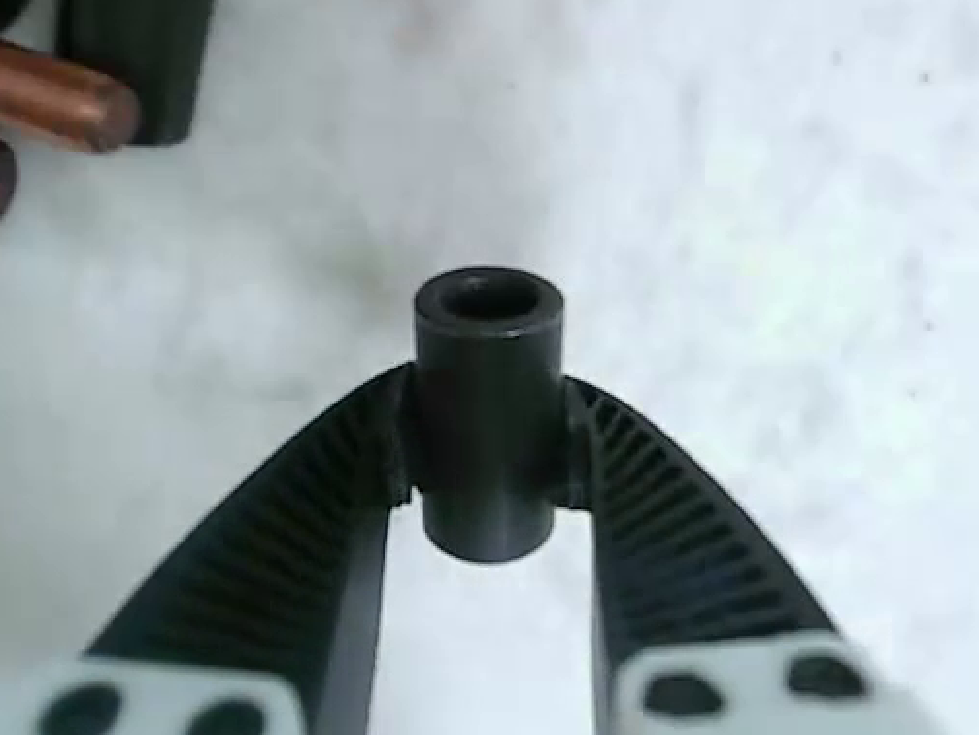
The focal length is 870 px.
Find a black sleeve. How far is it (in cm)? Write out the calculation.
Location: (490, 426)
Edge pixels: (481, 267), (491, 562)
Apparent size = √((491 − 481)² + (562 − 267)²) = 295 px
Real size ≈ 4.1 cm
Distance = focal length × real size ÷ apparent size = 870 × 4.1 ÷ 295 = 12.1 cm
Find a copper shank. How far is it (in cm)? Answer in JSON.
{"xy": [4, 74], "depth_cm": 10.8}
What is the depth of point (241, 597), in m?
0.089
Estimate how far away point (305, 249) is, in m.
0.135
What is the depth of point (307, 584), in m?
0.091
